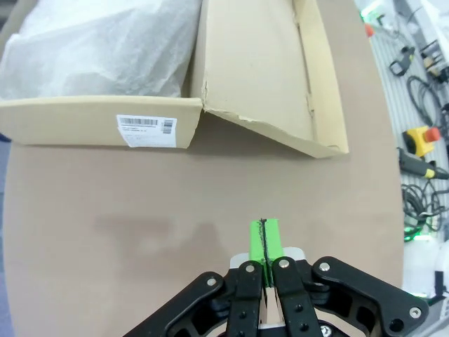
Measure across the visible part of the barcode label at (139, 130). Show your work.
True size ~ 5.1 cm
Endpoints: (119, 130), (176, 132)
Size in pixels = sqrt((176 - 119)**2 + (132 - 130)**2) = 57 px
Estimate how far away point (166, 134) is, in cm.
22.5
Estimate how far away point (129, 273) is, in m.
0.25
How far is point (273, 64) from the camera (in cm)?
27.3
